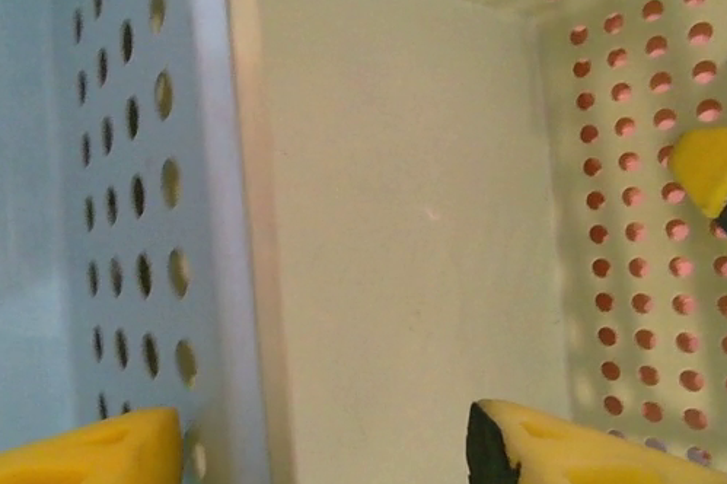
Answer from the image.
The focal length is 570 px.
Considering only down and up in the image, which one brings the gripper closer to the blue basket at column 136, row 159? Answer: Up.
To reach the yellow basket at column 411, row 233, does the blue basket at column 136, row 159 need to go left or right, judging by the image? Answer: Right.
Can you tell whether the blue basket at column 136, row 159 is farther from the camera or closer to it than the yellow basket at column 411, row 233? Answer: Closer.
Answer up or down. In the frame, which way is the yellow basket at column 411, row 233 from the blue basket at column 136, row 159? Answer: Down.
